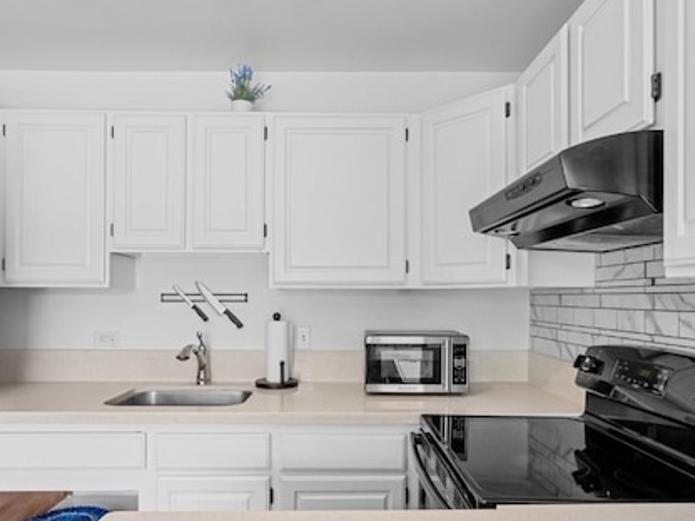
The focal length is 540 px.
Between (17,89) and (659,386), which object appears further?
(17,89)

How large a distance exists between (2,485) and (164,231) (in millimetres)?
1143

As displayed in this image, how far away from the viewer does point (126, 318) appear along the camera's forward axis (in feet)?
8.57

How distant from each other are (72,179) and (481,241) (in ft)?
5.76

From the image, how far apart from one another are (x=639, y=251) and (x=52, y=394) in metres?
2.33

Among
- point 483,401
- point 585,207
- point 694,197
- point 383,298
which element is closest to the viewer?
point 694,197

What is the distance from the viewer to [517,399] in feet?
7.05

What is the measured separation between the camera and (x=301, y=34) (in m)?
2.31

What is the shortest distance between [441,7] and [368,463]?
174cm

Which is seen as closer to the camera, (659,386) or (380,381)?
(659,386)

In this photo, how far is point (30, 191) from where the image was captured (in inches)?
91.9

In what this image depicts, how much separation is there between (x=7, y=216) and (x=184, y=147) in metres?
0.80

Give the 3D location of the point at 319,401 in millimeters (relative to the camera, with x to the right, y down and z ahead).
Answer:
(-111, 573, 2132)

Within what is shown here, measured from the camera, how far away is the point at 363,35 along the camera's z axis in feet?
7.56

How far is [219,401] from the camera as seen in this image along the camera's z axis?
7.98ft

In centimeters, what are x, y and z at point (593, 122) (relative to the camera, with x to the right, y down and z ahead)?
(65, -36, 143)

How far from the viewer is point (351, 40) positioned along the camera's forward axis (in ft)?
7.71

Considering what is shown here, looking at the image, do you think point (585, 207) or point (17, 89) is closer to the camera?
point (585, 207)

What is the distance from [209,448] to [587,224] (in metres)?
1.50

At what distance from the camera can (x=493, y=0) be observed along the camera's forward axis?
2041 millimetres

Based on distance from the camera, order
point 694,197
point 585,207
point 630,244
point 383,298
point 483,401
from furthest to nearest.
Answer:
point 383,298, point 483,401, point 630,244, point 585,207, point 694,197

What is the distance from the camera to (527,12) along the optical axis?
6.94 feet

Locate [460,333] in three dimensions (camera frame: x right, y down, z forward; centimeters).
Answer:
(53, 35, 249)
